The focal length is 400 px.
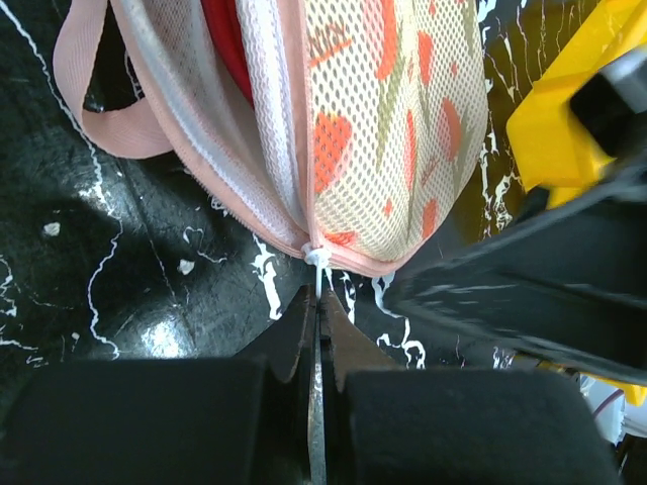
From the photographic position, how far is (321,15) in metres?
0.098

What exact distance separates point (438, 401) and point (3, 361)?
0.506 ft

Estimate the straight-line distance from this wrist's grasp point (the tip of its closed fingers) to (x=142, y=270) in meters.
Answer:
0.070

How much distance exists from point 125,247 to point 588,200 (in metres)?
0.170

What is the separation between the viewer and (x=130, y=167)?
0.145m

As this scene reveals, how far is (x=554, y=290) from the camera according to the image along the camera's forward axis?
139 mm

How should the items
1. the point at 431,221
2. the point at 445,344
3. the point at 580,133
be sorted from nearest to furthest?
the point at 431,221, the point at 580,133, the point at 445,344

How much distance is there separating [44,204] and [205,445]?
0.135 m

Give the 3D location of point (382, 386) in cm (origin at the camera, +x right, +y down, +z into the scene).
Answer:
(0.5, 1.2, 3.3)

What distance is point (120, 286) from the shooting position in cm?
14.9

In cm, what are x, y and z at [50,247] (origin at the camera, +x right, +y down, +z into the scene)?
(-9.4, 0.0, 13.3)

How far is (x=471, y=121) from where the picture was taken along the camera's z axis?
0.671 ft

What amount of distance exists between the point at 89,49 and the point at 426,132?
132 millimetres

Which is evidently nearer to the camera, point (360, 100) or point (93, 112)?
point (360, 100)

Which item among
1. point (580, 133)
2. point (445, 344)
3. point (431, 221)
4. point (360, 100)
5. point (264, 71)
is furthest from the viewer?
point (445, 344)

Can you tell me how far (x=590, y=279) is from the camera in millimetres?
137

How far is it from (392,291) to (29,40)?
0.146m

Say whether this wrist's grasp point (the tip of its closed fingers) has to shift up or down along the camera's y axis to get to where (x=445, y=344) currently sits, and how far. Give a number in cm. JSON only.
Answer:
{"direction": "down", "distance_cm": 5.4}

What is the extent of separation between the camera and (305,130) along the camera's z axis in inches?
3.94

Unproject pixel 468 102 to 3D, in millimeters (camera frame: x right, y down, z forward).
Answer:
(73, -73, 198)

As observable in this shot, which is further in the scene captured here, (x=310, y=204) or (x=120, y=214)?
(x=120, y=214)

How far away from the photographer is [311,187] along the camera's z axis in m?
0.106

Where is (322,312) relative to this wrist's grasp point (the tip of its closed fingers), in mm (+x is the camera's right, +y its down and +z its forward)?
(1, 0, -34)

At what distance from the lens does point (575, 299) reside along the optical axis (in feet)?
0.449

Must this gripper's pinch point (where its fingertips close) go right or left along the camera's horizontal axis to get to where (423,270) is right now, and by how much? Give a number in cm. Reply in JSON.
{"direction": "right", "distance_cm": 3.8}

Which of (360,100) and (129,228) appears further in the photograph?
(129,228)

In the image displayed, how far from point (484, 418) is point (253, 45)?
90 millimetres
